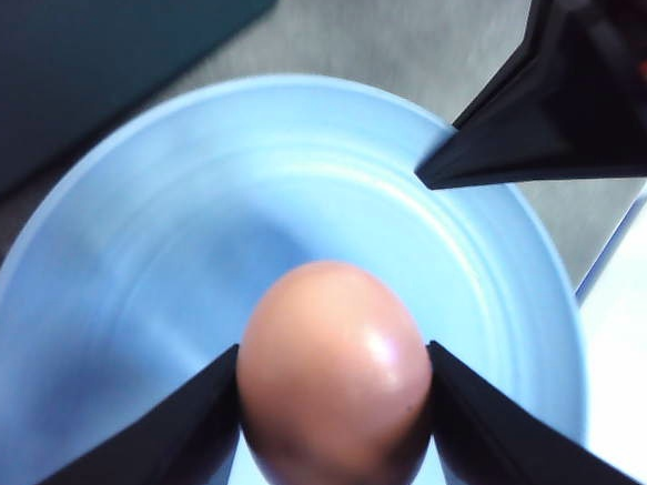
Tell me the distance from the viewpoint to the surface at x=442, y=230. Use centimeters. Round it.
22 centimeters
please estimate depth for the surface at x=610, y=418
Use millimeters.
311 millimeters
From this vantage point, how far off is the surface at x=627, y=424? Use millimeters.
313 millimeters
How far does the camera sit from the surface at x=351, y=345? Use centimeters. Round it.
10 centimeters
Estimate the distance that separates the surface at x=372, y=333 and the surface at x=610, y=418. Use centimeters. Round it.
29 centimeters
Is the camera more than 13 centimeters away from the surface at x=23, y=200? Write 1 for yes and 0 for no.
1
